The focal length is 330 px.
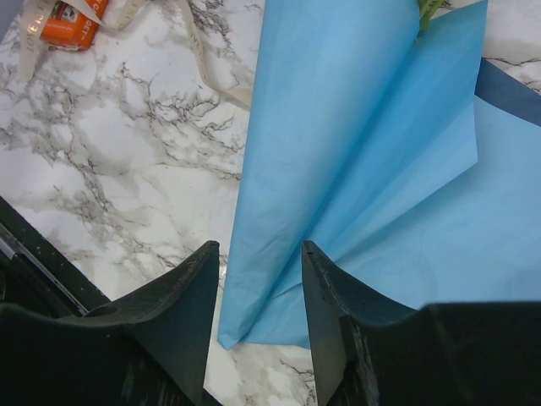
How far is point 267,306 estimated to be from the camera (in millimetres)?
268

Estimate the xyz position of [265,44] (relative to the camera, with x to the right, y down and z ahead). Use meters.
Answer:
(-0.006, -0.122, 0.251)

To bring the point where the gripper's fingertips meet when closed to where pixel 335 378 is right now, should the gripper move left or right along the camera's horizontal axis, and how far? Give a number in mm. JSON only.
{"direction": "right", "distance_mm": 19}

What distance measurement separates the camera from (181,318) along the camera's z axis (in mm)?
88

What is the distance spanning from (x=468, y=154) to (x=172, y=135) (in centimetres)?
26.5

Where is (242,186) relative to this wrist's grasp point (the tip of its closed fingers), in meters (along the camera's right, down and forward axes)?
(-0.017, -0.033, 0.102)

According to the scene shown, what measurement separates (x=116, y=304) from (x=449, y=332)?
7.5 cm

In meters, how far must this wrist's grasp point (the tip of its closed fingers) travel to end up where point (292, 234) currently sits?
0.093

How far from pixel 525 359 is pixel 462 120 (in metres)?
0.214

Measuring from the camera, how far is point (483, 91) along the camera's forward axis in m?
0.231

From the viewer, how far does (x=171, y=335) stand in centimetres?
8.0

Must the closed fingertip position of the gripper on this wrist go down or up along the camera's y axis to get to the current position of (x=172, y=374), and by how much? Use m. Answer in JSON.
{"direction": "down", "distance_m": 0.022}

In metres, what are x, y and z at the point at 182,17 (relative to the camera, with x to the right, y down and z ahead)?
(-0.100, -0.208, 0.364)

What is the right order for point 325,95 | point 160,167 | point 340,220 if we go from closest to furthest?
point 325,95 → point 340,220 → point 160,167

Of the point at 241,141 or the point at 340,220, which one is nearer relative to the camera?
the point at 340,220

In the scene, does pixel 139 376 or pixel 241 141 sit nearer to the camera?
pixel 139 376

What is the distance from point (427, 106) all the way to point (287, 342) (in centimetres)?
20.4

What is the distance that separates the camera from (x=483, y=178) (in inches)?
9.28

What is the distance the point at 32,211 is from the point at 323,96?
37.3 cm

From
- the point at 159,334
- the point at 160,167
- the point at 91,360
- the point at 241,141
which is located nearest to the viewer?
the point at 91,360

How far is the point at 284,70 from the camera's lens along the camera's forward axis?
0.236 m

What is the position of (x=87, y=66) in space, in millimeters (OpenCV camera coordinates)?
(-228, -171, 405)

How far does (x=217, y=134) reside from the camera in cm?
32.1

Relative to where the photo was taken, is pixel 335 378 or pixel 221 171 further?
pixel 221 171

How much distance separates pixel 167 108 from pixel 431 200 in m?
0.269

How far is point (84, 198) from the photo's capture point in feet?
1.206

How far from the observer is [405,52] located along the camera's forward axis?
0.239m
